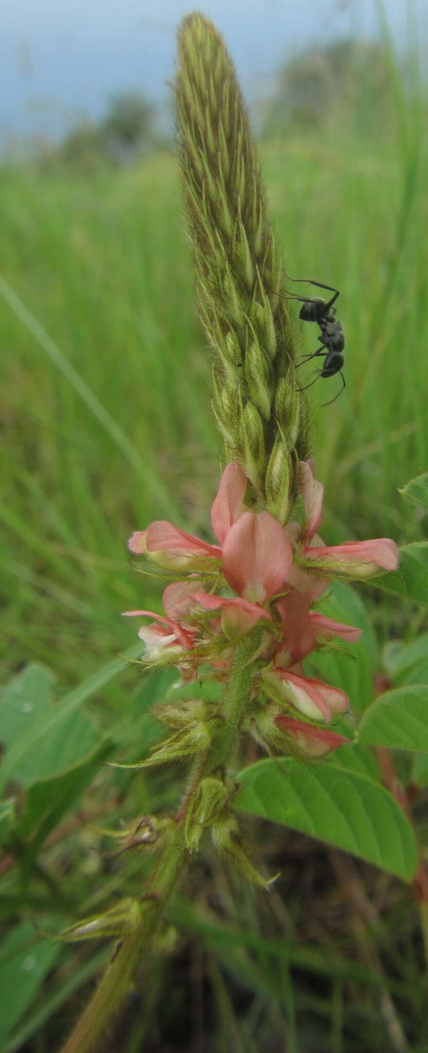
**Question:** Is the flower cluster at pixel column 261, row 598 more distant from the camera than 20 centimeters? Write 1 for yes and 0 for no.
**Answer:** 0

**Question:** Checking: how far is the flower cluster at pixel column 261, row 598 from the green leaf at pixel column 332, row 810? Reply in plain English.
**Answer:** Around 3.2 centimeters.

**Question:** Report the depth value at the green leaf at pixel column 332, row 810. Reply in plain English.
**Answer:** It's roughly 11.4 centimeters from the lens.

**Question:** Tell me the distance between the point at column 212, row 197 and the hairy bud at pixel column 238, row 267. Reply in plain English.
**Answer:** I'd say 0.8 centimeters.

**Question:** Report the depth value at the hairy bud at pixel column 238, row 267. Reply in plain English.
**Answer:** It's roughly 10.1 centimeters from the lens.

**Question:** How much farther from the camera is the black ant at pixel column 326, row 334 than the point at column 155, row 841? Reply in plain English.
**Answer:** Something like 2.8 centimeters.

